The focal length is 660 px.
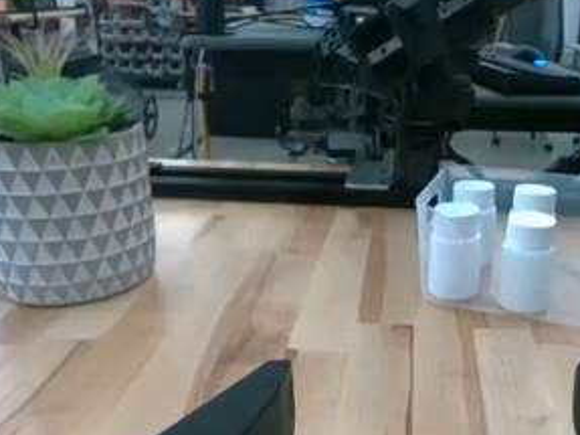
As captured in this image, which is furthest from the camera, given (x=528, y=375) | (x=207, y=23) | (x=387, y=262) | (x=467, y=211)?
(x=207, y=23)

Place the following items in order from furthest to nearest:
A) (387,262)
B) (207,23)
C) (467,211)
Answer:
(207,23), (387,262), (467,211)

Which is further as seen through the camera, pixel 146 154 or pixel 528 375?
pixel 146 154

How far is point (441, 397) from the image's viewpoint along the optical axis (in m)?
0.41

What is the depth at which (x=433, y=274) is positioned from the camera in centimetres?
53.1

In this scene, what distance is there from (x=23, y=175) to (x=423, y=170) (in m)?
0.42

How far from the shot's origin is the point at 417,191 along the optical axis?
0.77 metres

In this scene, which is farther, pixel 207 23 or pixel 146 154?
pixel 207 23

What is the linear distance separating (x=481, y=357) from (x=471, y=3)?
0.29 m

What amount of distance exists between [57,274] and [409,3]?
14.23 inches

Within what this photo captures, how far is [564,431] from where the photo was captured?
1.228 ft

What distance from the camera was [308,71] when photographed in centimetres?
119.1

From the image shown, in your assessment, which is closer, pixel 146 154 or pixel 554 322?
pixel 554 322

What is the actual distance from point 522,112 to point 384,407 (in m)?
0.95

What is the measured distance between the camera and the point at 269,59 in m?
1.21

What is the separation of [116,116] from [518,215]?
0.33m

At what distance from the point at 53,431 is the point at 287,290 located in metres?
0.23

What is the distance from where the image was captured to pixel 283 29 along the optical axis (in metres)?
1.31

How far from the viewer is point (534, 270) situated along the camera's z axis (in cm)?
48.8

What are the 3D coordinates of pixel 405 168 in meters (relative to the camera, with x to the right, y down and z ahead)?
(0.135, -0.056, 0.754)

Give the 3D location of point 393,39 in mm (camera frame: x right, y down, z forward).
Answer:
(93, -158, 591)

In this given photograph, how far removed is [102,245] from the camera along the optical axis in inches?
21.50

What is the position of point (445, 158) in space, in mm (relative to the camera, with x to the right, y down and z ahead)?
(186, -70, 772)
